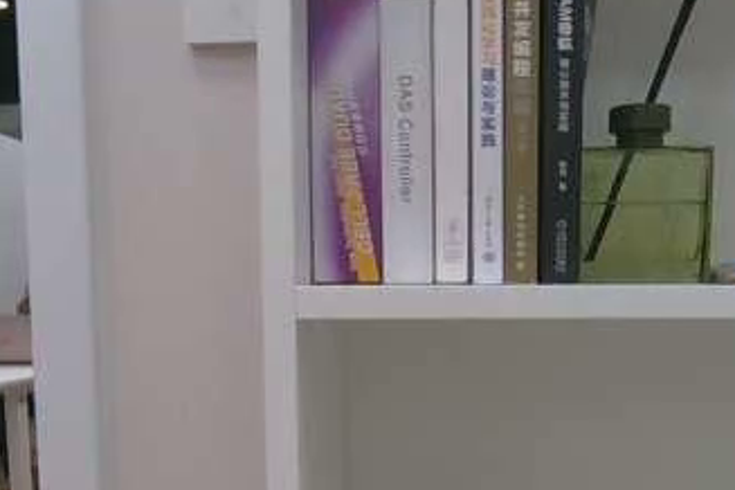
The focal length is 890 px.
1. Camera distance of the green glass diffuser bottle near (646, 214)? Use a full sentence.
From the viewpoint of this photo, the green glass diffuser bottle near (646, 214) is 57.6 cm away.
